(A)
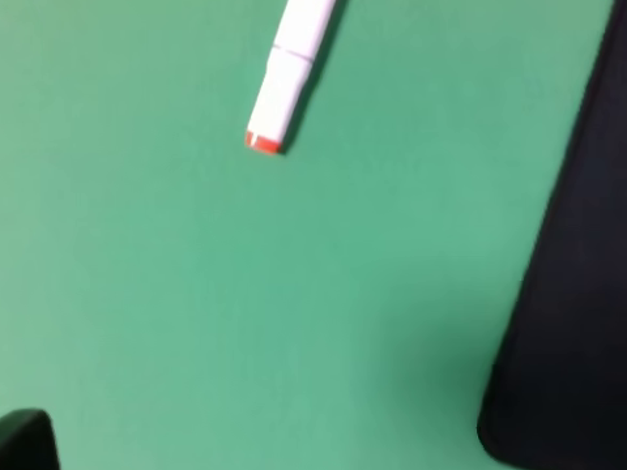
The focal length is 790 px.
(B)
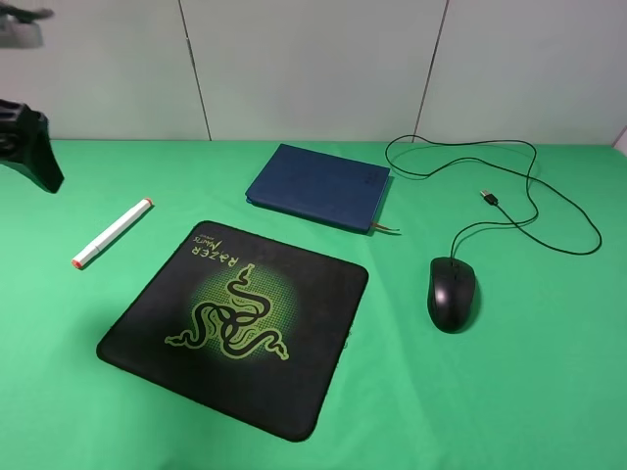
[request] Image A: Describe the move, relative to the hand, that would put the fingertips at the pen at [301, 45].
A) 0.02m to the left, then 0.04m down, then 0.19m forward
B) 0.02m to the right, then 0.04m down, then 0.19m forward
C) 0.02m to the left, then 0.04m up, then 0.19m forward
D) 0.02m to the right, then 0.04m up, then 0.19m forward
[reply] C
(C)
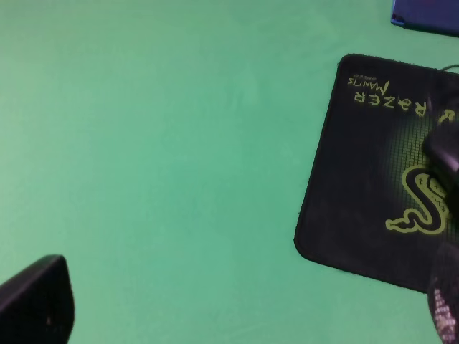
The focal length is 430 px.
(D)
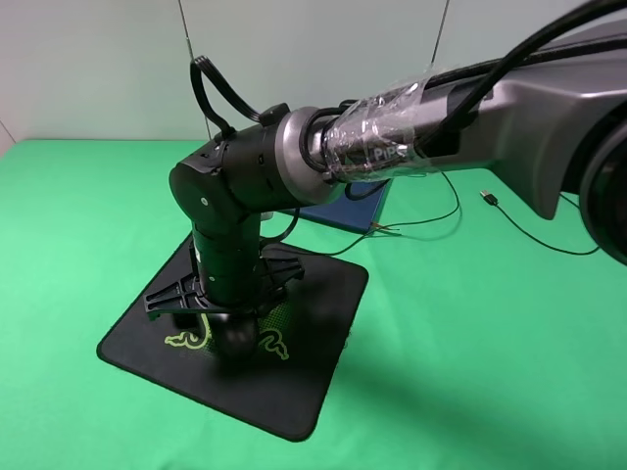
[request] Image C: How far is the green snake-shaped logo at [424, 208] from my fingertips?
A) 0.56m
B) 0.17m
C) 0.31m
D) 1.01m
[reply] C
